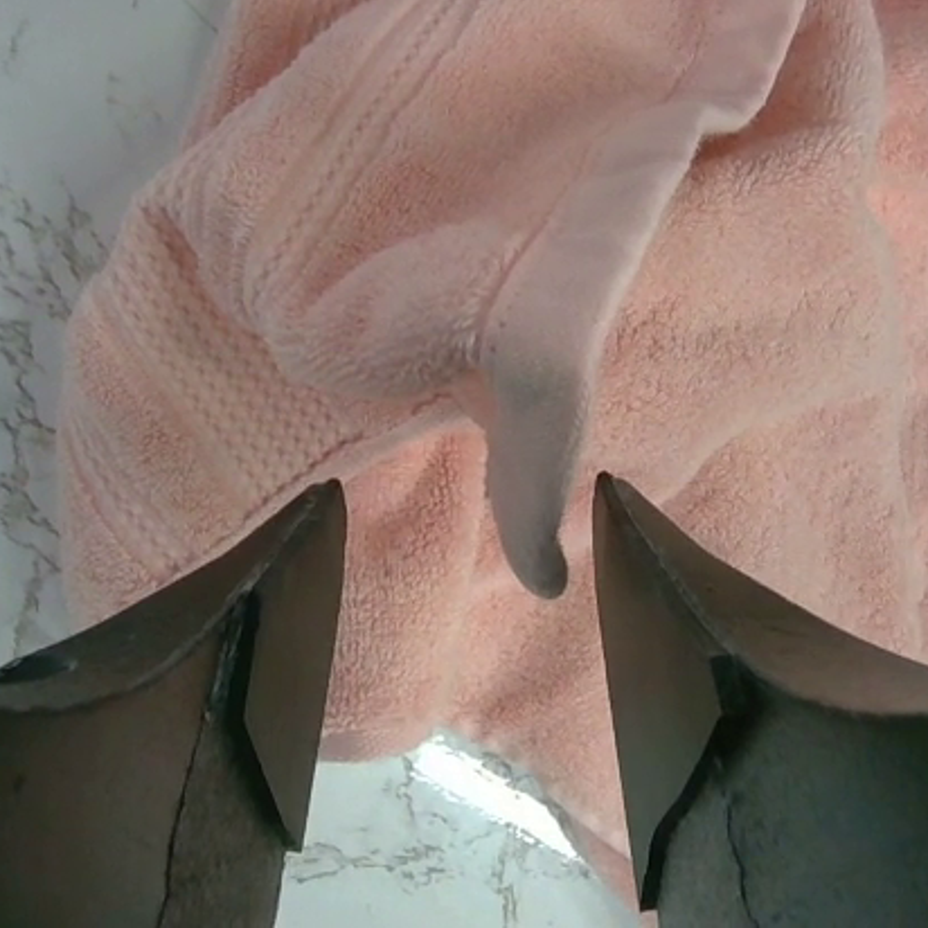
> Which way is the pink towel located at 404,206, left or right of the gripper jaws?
left
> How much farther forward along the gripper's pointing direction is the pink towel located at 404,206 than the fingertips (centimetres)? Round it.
5
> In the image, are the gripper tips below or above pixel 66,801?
above
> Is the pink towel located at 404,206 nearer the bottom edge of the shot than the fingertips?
no
